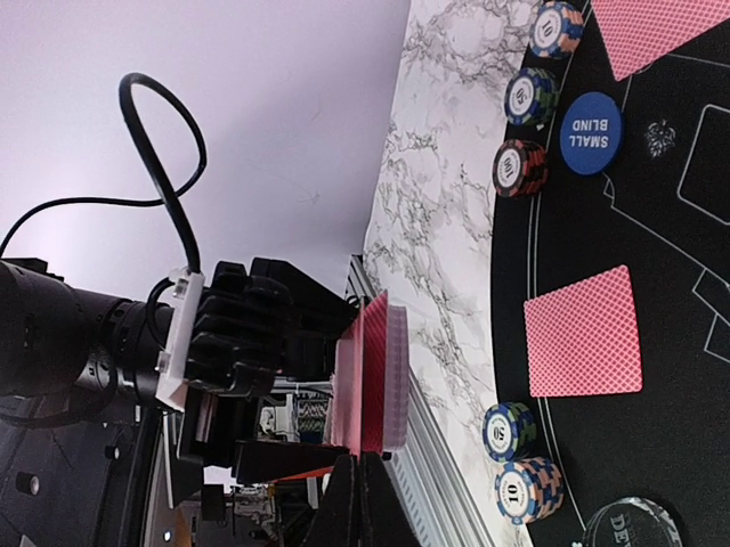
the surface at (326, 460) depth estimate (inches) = 7
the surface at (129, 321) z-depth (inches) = 7
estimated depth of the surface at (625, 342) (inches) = 6
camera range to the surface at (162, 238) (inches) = 25
